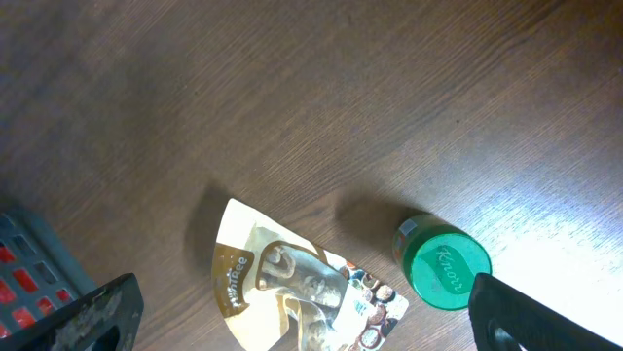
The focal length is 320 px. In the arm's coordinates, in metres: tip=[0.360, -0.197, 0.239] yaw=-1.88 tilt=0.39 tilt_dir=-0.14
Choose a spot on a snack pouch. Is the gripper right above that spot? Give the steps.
Snack pouch: pixel (279, 278)
Spot straight below the gripper: (326, 196)
Offset right in the picture ≈ -0.045 m
Offset up in the picture ≈ -0.078 m
Picture right, in the arm's axes = (cos(yaw), sin(yaw)) = (cos(-1.88), sin(-1.88)) = (-0.304, -0.953)
Picture up, in the arm's axes = (-sin(yaw), cos(yaw)) = (0.953, -0.304)
Move = offset right × picture right + offset up × picture up = -0.045 × (-0.304, -0.953) + (-0.078) × (0.953, -0.304) = (-0.061, 0.067) m
Goal = tip + move = (0.360, -0.197) + (-0.061, 0.067) = (0.299, -0.130) m
Length of the move = √((-0.061)² + 0.067²) = 0.091 m
Lined up (within 0.02 m)? 0.091 ≥ 0.02, so no
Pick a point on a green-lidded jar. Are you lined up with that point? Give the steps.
Green-lidded jar: pixel (440, 256)
Spot straight below the gripper: (326, 196)
Offset right in the picture ≈ 0.094 m
Offset up in the picture ≈ -0.039 m
Picture right, in the arm's axes = (cos(yaw), sin(yaw)) = (cos(-1.88), sin(-1.88)) = (-0.304, -0.953)
Picture up, in the arm's axes = (-sin(yaw), cos(yaw)) = (0.953, -0.304)
Move = offset right × picture right + offset up × picture up = 0.094 × (-0.304, -0.953) + (-0.039) × (0.953, -0.304) = (-0.066, -0.078) m
Goal = tip + move = (0.360, -0.197) + (-0.066, -0.078) = (0.294, -0.275) m
Length of the move = √((-0.066)² + (-0.078)²) = 0.102 m
Lined up (within 0.02 m)? 0.102 ≥ 0.02, so no
